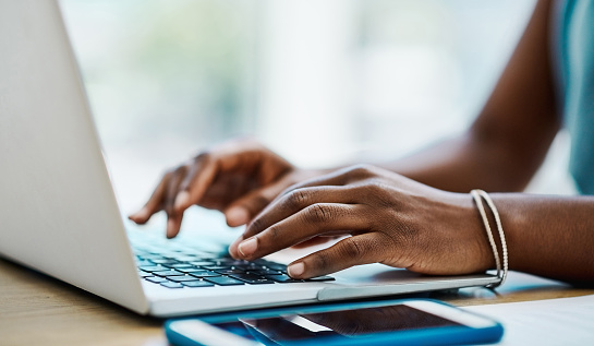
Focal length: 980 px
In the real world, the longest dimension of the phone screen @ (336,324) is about 9.9 centimetres.
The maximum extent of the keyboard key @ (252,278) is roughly 1.9 centimetres.
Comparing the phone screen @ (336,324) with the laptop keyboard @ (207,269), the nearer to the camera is the phone screen.
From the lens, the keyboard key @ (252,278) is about 44.6 centimetres away.
